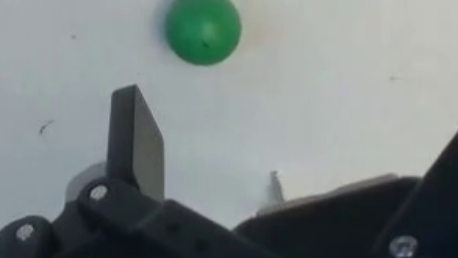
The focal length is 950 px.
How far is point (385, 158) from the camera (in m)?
0.636
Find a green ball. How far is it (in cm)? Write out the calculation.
Position in the image: (203, 25)
Edges: (176, 53), (229, 0)
Span in pixels = √((229 - 176)² + (53 - 0)²) = 75 px
Physical span ≈ 4.2 cm
Distance from the camera = focal length × physical span / span in pixels = 950 × 4.2 / 75 = 53.2 cm
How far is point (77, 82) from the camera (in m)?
0.602
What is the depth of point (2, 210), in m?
0.673
